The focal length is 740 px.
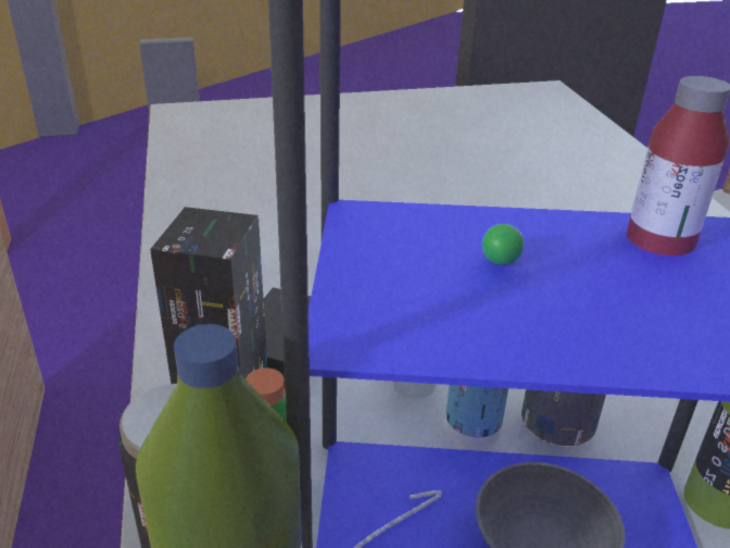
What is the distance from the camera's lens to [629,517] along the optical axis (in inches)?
25.85

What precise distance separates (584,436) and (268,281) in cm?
43.5

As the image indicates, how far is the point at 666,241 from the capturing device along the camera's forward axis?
511 mm

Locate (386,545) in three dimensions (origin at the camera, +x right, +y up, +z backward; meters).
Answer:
(0.018, -0.228, -0.622)

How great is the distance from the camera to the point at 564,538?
0.630 m

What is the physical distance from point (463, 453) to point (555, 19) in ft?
5.578

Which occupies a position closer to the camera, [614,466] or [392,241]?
[392,241]

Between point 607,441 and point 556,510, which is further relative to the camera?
point 607,441

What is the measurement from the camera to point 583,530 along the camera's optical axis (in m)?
0.632

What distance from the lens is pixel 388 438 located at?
73.1cm

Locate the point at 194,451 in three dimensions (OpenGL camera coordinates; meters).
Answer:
(-0.084, -0.087, -0.361)

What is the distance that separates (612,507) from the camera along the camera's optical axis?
617mm

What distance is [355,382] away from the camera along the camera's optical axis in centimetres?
79.8

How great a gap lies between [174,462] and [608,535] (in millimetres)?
401

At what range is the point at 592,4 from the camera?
6.873ft

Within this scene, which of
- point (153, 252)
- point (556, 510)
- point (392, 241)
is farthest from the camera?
point (556, 510)

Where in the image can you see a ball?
(503, 244)

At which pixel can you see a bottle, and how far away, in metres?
(681, 169), 0.482 metres

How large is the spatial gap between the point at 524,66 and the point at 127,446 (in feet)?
6.180
